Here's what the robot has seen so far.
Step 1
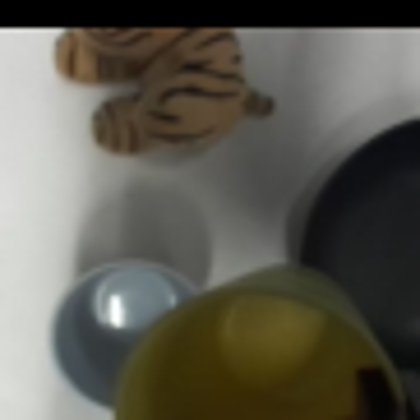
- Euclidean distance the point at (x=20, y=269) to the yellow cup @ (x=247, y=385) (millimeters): 189
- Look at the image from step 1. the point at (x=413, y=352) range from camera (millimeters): 358
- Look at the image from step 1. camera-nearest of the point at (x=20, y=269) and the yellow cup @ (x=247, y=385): yellow cup @ (x=247, y=385)
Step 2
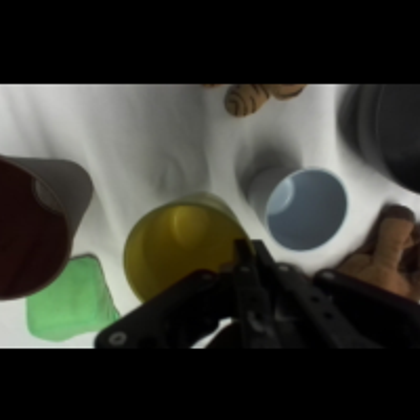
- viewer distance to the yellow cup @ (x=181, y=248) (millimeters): 210
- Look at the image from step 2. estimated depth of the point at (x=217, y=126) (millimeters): 271
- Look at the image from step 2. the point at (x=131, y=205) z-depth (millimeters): 279
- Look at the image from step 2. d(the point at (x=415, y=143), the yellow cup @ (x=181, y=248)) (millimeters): 305
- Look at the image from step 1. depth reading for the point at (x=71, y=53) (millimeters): 326
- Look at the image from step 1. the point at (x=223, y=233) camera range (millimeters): 357
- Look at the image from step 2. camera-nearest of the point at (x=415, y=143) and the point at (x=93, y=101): point at (x=93, y=101)
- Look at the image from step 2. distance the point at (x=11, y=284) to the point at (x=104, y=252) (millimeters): 126
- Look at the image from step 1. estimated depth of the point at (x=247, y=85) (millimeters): 350
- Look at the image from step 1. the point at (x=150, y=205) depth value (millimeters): 352
